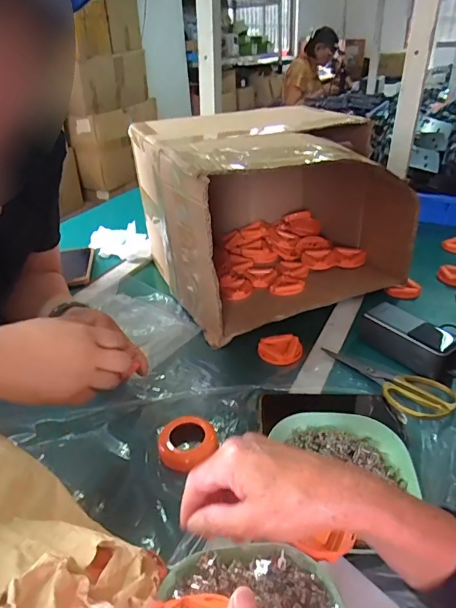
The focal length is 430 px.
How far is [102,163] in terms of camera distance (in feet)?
8.946

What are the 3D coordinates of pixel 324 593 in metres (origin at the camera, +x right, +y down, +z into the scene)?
(0.073, 0.221, 0.329)

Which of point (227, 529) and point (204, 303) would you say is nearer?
point (227, 529)

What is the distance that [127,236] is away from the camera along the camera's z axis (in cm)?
100.0

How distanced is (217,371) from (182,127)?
0.455 meters

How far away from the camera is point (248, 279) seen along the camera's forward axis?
81.1 centimetres

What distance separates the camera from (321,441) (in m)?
0.460

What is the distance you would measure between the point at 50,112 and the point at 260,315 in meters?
0.417

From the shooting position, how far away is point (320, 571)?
342mm

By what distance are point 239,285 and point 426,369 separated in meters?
0.344

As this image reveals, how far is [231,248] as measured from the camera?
0.937 metres

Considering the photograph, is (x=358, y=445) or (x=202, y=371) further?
(x=202, y=371)

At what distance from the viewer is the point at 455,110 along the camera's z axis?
147.8 cm

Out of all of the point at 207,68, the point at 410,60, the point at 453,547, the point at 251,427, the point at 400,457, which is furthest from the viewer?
the point at 207,68

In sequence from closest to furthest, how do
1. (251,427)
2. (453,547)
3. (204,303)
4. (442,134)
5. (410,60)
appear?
1. (453,547)
2. (251,427)
3. (204,303)
4. (410,60)
5. (442,134)

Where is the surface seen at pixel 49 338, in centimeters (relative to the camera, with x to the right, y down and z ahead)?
(-16.2, 3.1, 39.2)

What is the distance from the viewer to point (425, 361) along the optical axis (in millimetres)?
575

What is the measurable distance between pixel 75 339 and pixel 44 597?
22.3cm

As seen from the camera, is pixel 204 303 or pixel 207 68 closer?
pixel 204 303

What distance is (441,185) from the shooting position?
99.2cm

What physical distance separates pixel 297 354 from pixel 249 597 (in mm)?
437

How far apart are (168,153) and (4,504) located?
0.472 m

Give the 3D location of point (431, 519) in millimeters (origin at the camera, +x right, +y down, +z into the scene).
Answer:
(123, 131, 262)
